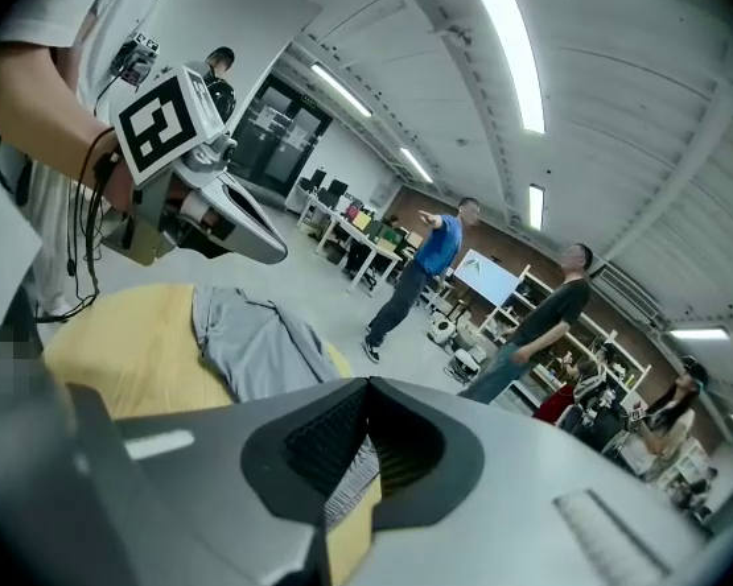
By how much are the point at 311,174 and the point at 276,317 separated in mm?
5465

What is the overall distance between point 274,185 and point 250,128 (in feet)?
4.982

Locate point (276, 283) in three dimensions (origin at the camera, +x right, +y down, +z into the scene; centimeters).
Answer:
(-95.1, -9.9, 202.5)

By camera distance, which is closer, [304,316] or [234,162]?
[304,316]

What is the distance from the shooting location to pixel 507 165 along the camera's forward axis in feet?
7.607

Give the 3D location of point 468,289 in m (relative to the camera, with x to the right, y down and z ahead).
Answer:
(2.368, -0.061, 4.374)

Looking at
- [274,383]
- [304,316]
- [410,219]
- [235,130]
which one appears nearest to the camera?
[274,383]

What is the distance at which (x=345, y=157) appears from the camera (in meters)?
4.810

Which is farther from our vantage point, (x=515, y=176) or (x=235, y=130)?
(x=235, y=130)

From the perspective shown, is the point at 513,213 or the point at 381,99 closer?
the point at 381,99

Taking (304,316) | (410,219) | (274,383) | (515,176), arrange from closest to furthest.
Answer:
(274,383) < (304,316) < (515,176) < (410,219)

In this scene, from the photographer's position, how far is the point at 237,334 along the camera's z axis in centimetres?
36.5

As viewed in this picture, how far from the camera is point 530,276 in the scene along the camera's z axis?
3.153 metres

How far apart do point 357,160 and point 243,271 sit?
482.4 centimetres

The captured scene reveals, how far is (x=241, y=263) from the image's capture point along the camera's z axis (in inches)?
75.23

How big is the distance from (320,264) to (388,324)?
5.948 ft

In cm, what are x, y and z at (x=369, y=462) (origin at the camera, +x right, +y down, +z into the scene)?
(0.3, 28.0, 27.8)

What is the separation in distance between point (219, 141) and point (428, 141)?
4.365 metres

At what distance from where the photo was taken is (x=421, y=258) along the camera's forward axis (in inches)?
67.80

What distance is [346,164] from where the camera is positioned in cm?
494.6

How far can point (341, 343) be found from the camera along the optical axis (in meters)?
1.805

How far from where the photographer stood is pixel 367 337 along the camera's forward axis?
1957 millimetres

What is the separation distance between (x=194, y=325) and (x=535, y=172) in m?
3.586
